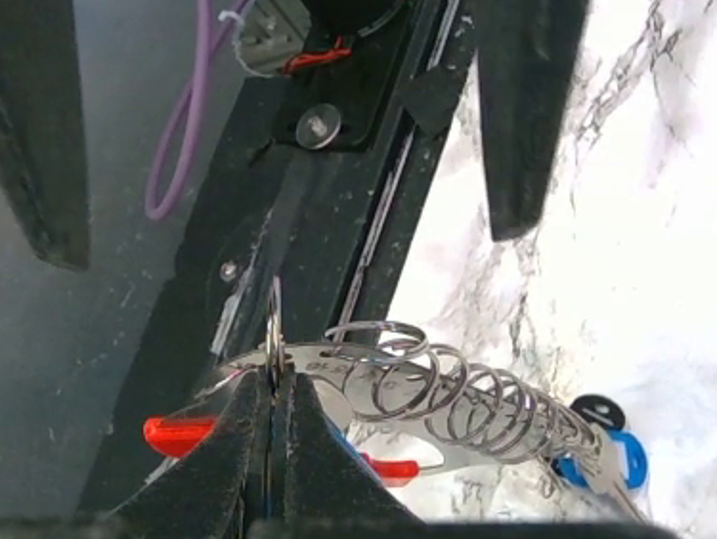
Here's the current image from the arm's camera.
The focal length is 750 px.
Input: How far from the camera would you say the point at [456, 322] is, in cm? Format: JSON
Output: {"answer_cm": 36.8}
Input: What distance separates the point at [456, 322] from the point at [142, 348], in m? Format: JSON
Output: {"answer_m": 0.197}
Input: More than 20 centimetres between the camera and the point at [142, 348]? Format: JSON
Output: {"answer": true}
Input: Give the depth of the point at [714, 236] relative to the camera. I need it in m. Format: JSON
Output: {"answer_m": 0.330}
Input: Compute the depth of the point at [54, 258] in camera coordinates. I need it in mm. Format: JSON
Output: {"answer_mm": 106}
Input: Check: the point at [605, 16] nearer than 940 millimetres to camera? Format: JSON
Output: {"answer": true}
